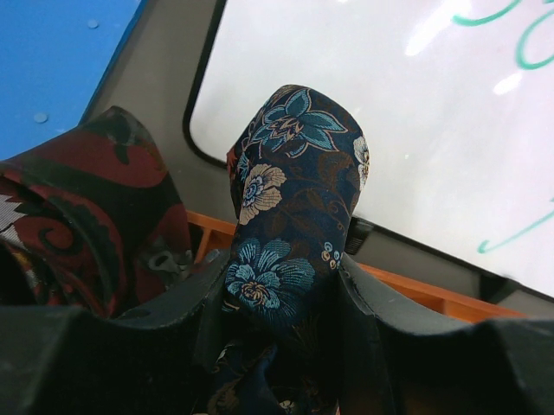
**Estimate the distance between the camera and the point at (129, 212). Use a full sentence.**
From the viewpoint of this photo, the point at (129, 212) is 14.5 centimetres away.

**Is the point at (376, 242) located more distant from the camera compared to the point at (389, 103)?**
yes

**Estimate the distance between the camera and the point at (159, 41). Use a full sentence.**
From the lens, the point at (159, 41) is about 27.7 centimetres away.

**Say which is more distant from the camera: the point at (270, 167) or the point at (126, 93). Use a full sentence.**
Comparing how far the point at (270, 167) and the point at (126, 93) are from the camera, the farther is the point at (126, 93).

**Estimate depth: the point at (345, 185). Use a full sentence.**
Relative to the camera, the point at (345, 185) sits at a depth of 11.9 centimetres.

